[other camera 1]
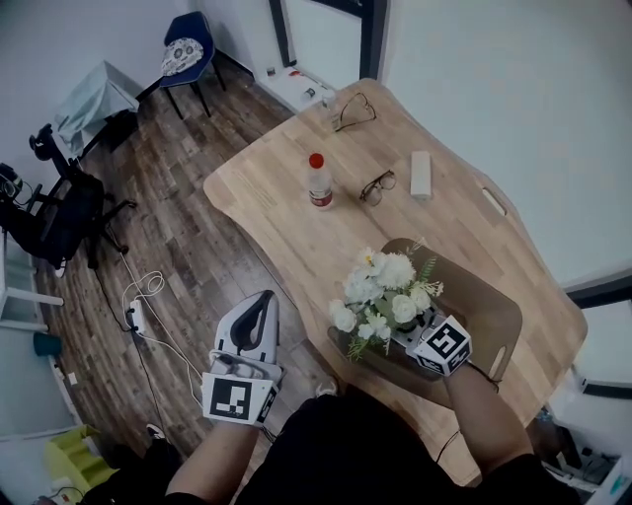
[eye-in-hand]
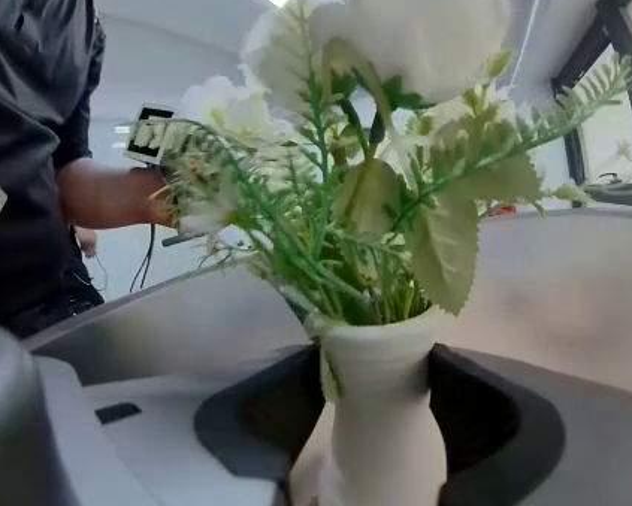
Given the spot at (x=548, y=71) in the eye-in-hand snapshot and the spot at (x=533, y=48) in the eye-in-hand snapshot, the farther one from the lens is the spot at (x=548, y=71) in the eye-in-hand snapshot.
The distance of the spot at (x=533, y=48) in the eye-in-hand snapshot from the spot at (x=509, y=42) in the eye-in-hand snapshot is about twenty-four centimetres.
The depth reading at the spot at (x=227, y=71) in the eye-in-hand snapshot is two hundred fifty-six centimetres.
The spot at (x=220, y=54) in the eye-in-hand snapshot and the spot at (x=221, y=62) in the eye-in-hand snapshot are eleven centimetres apart.
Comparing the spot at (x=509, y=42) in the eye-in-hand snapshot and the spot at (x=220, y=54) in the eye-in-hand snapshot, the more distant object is the spot at (x=220, y=54) in the eye-in-hand snapshot.
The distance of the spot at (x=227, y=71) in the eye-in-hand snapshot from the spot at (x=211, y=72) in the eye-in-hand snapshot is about twenty-two centimetres.
